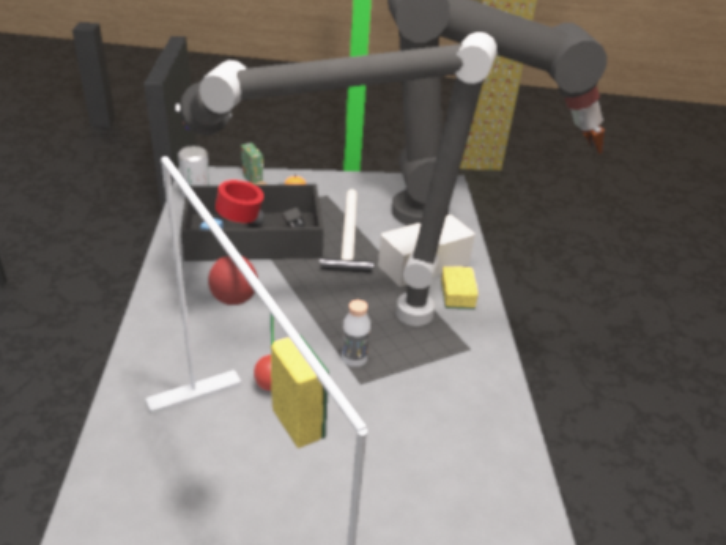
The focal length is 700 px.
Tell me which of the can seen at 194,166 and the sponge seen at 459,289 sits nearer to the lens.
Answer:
The sponge
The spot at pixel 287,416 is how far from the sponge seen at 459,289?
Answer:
0.74 metres
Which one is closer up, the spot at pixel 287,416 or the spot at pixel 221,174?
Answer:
The spot at pixel 287,416
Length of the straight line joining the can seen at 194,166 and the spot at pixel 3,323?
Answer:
1.34 metres
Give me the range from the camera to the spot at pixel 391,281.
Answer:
1.48 metres
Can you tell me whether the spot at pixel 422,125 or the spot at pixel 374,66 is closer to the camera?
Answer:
The spot at pixel 374,66
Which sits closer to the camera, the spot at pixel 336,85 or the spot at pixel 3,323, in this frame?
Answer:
The spot at pixel 336,85
